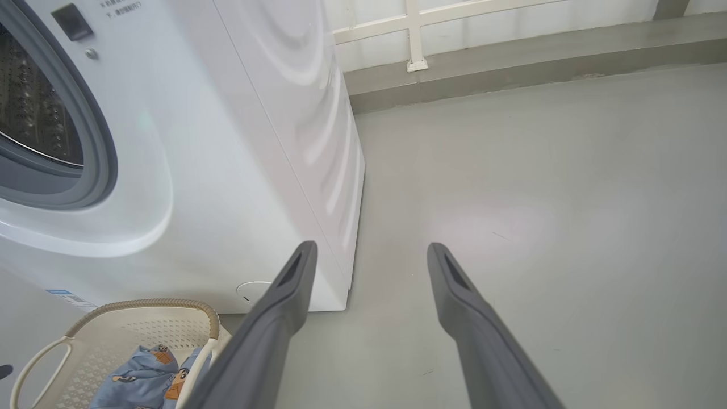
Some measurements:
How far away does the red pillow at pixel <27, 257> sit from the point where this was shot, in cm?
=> I don't see a red pillow.
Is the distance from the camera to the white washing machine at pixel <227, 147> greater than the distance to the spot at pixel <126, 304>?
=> no
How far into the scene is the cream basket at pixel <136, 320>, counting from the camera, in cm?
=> 44.0 cm
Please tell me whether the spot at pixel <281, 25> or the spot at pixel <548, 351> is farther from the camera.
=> the spot at pixel <548, 351>
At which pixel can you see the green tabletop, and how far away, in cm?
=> I can't see the green tabletop here.
